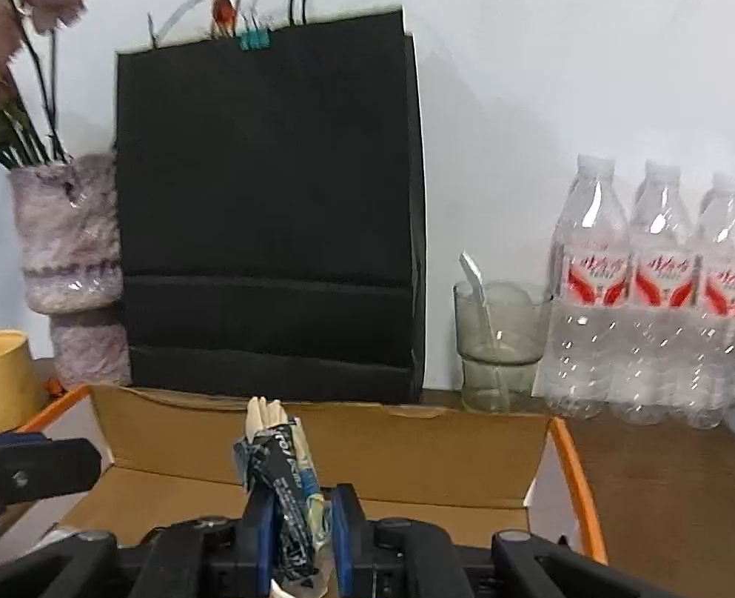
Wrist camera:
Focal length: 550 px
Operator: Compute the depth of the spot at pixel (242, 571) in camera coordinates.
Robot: 8.2 cm
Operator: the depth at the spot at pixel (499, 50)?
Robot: 44.0 cm
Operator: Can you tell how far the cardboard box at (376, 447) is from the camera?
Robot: 33.5 cm
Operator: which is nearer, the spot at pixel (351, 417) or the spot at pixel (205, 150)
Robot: the spot at pixel (351, 417)
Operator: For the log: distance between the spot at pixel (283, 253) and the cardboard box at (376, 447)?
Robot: 16.4 cm
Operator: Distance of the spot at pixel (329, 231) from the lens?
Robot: 40.0 cm
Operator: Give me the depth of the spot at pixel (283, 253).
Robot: 41.4 cm
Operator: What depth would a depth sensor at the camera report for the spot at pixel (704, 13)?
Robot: 38.1 cm
